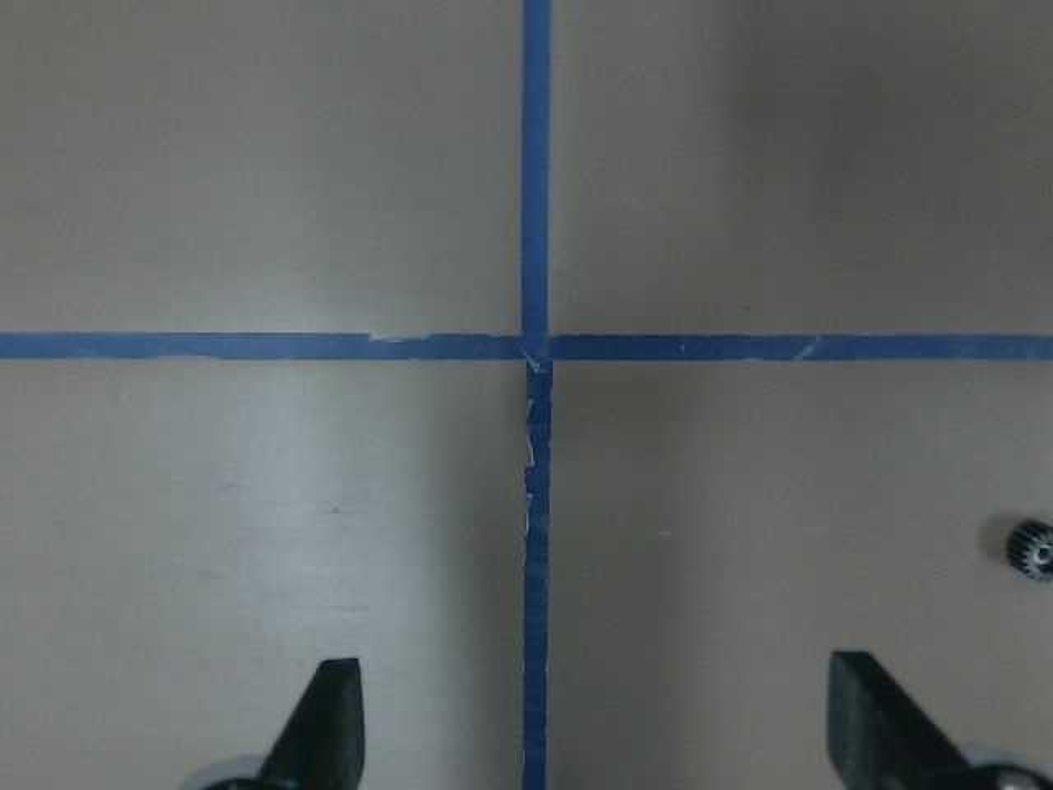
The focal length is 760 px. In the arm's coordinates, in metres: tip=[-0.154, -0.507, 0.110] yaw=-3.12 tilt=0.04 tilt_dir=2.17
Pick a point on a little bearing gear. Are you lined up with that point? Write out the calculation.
Little bearing gear: pixel (1022, 543)
Going straight down, the gripper lands at: (557, 496)
Error right in the picture ≈ 0.182 m
Error up in the picture ≈ -0.023 m
Picture right, in the arm's axes = (cos(yaw), sin(yaw)) = (cos(-3.12), sin(-3.12)) = (-1.000, -0.022)
Picture up, in the arm's axes = (-sin(yaw), cos(yaw)) = (0.022, -1.000)
Move = error right × picture right + error up × picture up = 0.182 × (-1.000, -0.022) + (-0.023) × (0.022, -1.000) = (-0.183, 0.019) m
New position = tip + move = (-0.154, -0.507) + (-0.183, 0.019) = (-0.337, -0.488) m
Distance to move = √((-0.183)² + 0.019²) = 0.184 m
Lined up (within 0.02 m)? 0.184 ≥ 0.02, so no
